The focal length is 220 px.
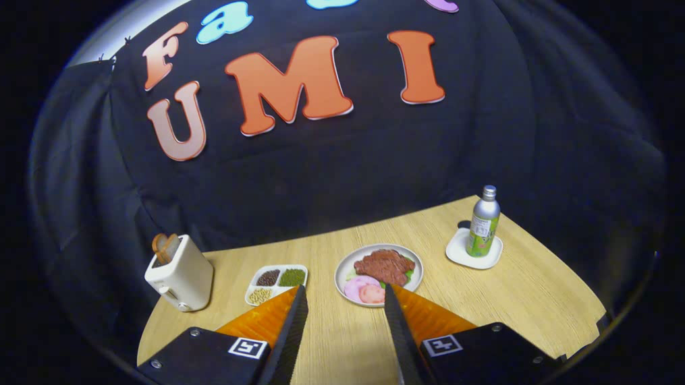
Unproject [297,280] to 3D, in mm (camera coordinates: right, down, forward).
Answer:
(-115, 258, 517)

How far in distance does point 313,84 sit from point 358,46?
19.4 cm

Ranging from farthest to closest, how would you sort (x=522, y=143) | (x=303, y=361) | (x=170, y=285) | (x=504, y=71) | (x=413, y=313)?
(x=522, y=143), (x=504, y=71), (x=170, y=285), (x=303, y=361), (x=413, y=313)

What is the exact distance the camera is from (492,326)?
6.2cm

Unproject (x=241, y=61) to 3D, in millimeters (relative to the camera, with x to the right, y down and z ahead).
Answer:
(-319, -472, 521)

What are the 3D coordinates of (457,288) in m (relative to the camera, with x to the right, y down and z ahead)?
(0.246, 0.237, 0.387)

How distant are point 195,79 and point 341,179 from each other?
2.205 ft

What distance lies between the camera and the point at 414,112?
0.617 meters

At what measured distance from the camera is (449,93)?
1.900 feet

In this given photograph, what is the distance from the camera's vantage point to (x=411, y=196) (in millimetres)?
757

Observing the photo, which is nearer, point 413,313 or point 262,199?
point 413,313

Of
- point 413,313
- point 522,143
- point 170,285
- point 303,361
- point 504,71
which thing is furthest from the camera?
point 522,143

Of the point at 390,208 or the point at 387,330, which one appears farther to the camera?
the point at 390,208

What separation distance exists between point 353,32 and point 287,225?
800 millimetres

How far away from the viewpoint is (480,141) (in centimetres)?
65.2

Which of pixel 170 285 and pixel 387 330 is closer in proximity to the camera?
pixel 387 330

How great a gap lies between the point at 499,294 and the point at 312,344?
39.8 centimetres

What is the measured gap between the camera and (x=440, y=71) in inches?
21.39

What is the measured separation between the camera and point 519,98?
542mm

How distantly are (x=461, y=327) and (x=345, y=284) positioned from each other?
1.438 ft

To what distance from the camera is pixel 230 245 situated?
2.866ft

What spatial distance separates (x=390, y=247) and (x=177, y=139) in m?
0.848

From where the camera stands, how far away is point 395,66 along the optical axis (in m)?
0.545
